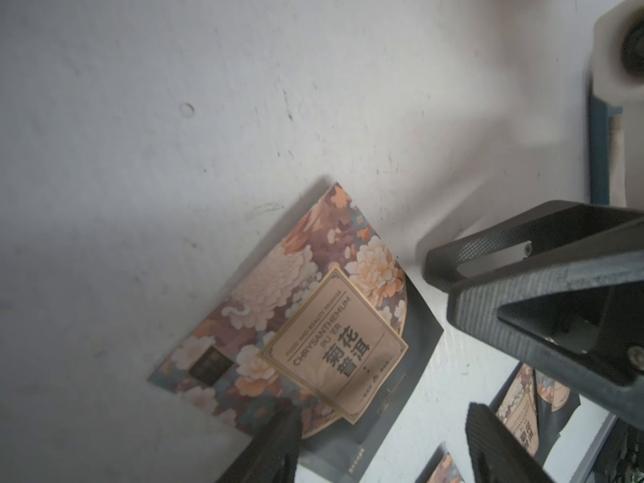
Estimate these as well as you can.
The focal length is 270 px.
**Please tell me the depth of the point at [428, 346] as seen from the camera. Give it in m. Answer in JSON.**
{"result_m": 0.128}

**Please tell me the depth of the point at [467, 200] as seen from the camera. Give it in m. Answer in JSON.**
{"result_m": 0.138}

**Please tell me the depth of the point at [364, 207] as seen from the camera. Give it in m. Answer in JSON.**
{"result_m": 0.112}

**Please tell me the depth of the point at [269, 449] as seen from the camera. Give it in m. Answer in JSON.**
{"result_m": 0.075}

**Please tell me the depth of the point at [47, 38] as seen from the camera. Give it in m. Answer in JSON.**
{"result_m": 0.076}

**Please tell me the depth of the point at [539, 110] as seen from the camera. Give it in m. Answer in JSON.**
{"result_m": 0.169}

